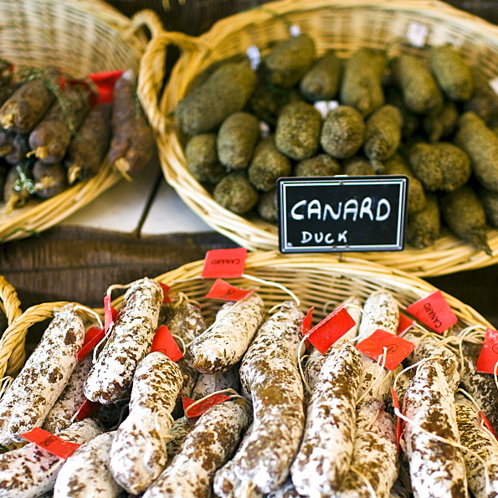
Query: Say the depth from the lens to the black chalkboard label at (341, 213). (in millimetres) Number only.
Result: 701
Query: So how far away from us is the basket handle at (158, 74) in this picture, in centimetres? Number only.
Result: 79.5
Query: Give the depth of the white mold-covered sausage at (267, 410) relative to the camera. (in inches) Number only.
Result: 22.1
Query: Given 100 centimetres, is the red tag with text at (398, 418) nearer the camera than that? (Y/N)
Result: Y
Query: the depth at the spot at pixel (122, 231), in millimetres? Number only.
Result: 773
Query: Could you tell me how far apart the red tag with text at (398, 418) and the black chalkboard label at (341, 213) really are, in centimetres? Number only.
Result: 20.9
